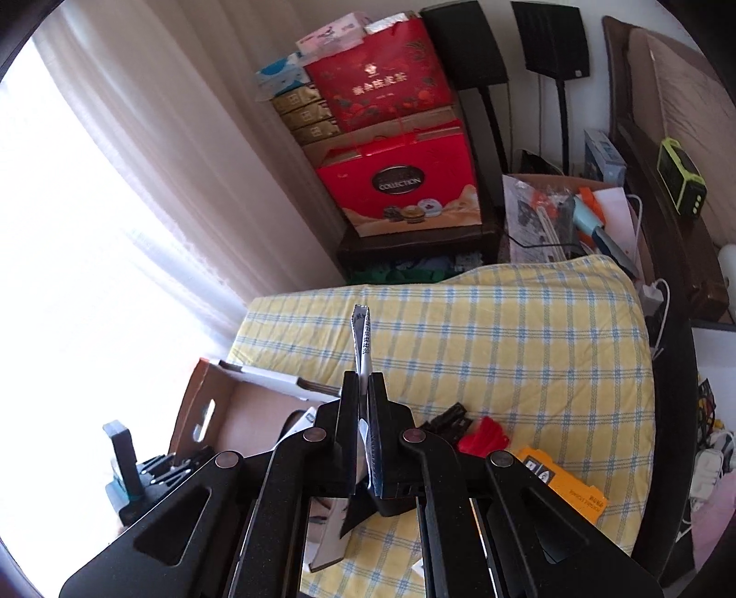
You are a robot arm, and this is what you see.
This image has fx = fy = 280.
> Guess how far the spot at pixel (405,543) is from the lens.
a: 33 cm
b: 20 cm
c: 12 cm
b
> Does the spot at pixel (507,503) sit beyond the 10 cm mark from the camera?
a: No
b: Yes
a
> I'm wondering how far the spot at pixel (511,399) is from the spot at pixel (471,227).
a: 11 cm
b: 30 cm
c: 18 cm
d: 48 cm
d
